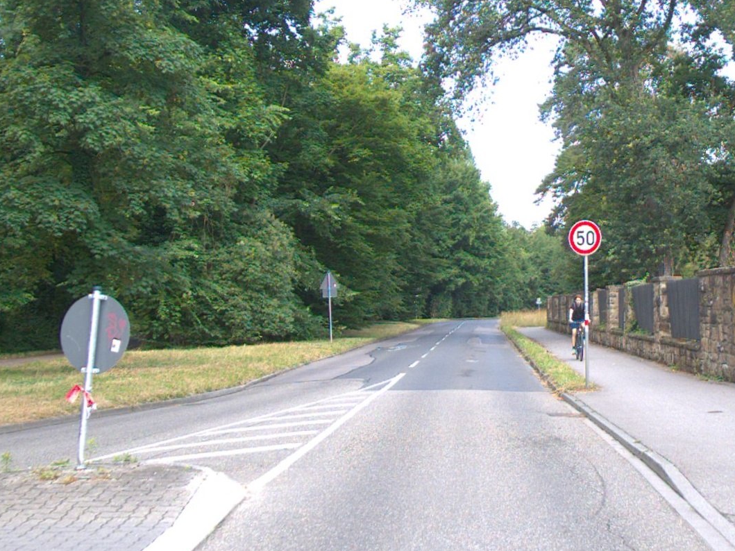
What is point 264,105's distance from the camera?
1684 inches

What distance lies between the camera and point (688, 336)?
24626mm

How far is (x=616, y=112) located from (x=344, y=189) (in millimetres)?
14282

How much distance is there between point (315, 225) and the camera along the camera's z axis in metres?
51.0

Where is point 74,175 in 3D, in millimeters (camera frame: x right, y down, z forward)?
(-6930, -2274, 27566)

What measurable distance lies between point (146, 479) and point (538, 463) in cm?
362

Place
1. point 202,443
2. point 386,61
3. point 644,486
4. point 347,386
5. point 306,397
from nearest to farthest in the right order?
point 644,486
point 202,443
point 306,397
point 347,386
point 386,61

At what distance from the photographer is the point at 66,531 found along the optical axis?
24.2ft

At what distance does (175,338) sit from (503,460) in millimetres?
32893

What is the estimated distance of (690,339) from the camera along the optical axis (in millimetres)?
22966

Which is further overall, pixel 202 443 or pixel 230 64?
pixel 230 64

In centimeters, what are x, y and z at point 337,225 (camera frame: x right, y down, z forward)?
(-132, -213, 5039)

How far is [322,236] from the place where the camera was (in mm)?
51744

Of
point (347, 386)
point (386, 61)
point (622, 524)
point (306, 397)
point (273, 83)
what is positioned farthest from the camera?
point (386, 61)

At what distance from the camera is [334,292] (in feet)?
155

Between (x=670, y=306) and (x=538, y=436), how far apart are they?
1535 centimetres

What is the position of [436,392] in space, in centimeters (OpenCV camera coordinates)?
(120, 192, 1932)

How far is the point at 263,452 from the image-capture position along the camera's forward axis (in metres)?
11.2

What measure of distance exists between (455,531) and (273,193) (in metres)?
45.5

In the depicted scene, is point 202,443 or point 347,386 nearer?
point 202,443

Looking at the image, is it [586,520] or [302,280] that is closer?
[586,520]

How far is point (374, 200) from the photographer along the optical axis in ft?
180

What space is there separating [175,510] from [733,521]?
377cm
